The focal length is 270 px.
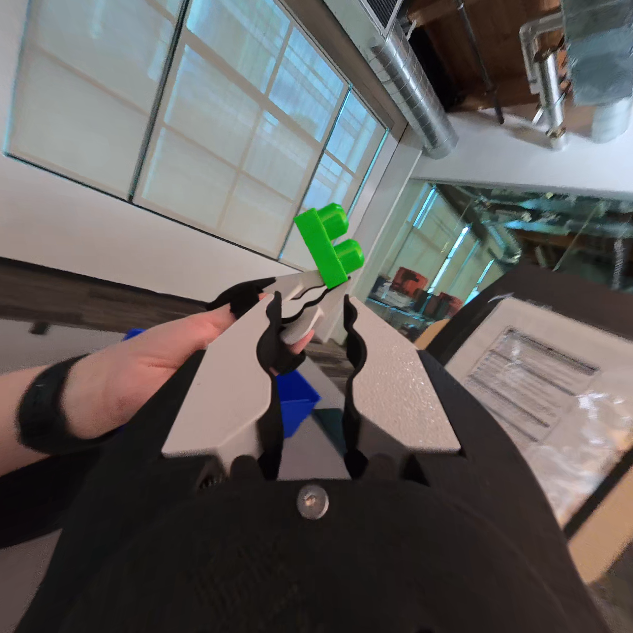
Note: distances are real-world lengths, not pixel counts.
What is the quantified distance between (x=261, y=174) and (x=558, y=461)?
3074mm

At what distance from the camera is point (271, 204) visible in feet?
9.739

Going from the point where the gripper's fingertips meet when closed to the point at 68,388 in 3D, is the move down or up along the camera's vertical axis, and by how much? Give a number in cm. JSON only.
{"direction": "down", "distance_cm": 6.0}

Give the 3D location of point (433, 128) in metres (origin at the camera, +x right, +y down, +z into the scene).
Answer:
(1.218, -1.951, 2.760)

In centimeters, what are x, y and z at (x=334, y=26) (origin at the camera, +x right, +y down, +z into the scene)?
(16.3, -267.7, 245.2)

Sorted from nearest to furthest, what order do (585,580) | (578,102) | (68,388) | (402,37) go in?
(68,388) < (585,580) < (578,102) < (402,37)

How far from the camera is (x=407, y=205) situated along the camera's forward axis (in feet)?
11.688

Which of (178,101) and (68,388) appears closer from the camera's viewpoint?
(68,388)

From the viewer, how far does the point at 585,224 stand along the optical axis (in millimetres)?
3307

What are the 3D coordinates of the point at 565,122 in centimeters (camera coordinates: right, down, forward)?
(216.9, -168.7, 230.9)

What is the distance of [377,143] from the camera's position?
3372 millimetres

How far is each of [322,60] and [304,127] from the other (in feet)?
1.955

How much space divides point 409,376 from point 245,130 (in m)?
3.099

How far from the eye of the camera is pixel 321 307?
23.6 cm

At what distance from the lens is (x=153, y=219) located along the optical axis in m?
2.360

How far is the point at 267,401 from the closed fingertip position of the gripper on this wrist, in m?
0.088

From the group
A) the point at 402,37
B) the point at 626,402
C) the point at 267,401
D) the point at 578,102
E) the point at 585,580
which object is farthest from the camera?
the point at 402,37

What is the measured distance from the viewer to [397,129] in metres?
3.348

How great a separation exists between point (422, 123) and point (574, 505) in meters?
3.330

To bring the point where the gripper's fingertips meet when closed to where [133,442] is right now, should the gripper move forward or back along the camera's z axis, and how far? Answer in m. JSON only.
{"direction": "back", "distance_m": 0.089}

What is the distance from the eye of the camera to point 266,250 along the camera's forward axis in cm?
316.2

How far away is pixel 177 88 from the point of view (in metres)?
2.139

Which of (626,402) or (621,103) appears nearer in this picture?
(626,402)

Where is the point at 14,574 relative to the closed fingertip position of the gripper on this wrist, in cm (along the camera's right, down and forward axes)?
(-24.9, 22.8, 6.8)

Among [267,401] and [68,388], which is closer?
[267,401]

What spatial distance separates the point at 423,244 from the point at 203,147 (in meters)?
3.802

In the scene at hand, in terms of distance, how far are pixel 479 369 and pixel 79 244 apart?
2.879 metres
